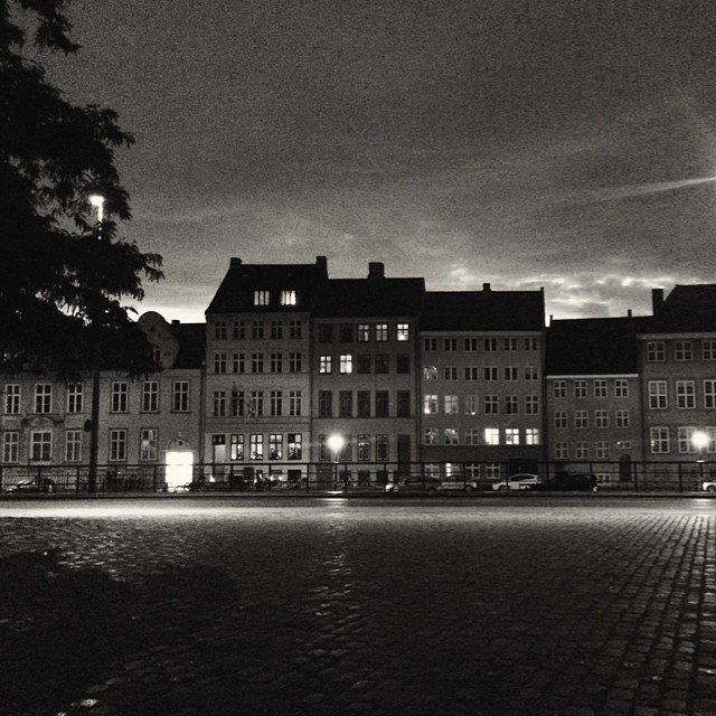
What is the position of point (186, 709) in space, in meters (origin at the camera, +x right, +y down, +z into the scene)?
(-0.89, 1.83, 4.80)

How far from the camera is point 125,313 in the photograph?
61.3ft

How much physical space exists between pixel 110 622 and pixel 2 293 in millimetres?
11981

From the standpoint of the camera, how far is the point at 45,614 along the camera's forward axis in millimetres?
7656

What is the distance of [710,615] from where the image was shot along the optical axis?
7.62m

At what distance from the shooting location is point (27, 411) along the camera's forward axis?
68750 mm

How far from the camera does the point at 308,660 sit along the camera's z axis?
233 inches

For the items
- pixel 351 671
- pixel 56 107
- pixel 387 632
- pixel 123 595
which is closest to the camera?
pixel 351 671

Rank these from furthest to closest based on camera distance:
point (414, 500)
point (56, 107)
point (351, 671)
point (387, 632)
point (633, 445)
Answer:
point (633, 445) → point (414, 500) → point (56, 107) → point (387, 632) → point (351, 671)

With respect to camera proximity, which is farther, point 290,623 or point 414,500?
point 414,500

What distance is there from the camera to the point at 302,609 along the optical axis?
789cm

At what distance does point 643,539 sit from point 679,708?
33.7ft

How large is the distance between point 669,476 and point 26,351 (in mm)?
51193

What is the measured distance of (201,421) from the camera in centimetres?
6900

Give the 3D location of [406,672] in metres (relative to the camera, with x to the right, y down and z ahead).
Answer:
(0.30, 1.91, 5.59)

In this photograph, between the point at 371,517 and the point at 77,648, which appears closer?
the point at 77,648

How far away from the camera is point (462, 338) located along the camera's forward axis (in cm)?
7012

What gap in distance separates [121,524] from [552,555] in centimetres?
980

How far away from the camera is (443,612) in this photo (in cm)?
766

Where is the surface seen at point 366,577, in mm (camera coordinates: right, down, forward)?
(90, 2370, 9938)

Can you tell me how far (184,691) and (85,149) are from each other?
15530 mm

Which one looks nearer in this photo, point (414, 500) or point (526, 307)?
point (414, 500)

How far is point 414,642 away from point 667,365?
65653 millimetres
